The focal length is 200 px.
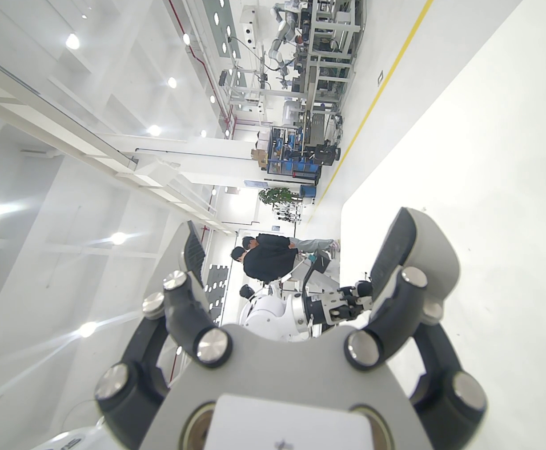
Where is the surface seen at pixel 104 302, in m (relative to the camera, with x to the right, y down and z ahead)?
(-3.479, 1.562, 4.657)

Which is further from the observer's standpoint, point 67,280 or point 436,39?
point 67,280

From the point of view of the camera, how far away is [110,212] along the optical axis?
15.594ft

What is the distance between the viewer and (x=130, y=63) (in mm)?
4046

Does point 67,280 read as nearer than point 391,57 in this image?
No

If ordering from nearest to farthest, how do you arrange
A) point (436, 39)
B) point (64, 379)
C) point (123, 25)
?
1. point (436, 39)
2. point (123, 25)
3. point (64, 379)

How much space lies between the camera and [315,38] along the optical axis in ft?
10.030

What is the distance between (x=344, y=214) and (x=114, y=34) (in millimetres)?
5507

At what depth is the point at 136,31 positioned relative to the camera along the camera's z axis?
368.7 cm

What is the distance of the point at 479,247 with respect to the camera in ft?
0.706

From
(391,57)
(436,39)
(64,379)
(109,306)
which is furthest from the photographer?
(109,306)

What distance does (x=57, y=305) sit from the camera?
3946mm

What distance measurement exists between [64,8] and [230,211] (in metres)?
5.456

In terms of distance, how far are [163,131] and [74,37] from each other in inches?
82.72

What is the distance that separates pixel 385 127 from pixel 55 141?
5.458m

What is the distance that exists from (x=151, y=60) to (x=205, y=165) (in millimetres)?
2403

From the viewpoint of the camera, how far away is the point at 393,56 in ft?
5.770

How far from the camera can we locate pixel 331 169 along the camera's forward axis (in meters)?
4.241

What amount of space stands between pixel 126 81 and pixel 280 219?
507.8 centimetres

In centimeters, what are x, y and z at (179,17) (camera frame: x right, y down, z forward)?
(-216.4, -488.4, 438.3)

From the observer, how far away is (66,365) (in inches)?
160.00

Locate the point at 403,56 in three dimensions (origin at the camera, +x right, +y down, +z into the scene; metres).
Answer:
(1.222, -1.580, 1.601)

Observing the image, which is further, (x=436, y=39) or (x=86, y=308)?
(x=86, y=308)
